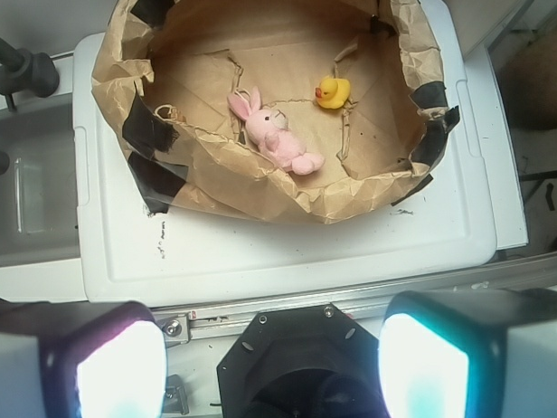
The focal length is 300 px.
the pink plush bunny at [273, 134] distance from lens	10.8 inches
distance from camera to the white lid at [287, 256]	11.5 inches
camera-to-yellow duck at [333, 91] distance	11.2 inches
point [158, 288] to the crumpled brown paper basin at [349, 202] depth separation	3.3 inches
camera depth of point [501, 163]	12.2 inches
point [398, 112] distance to camera	11.4 inches
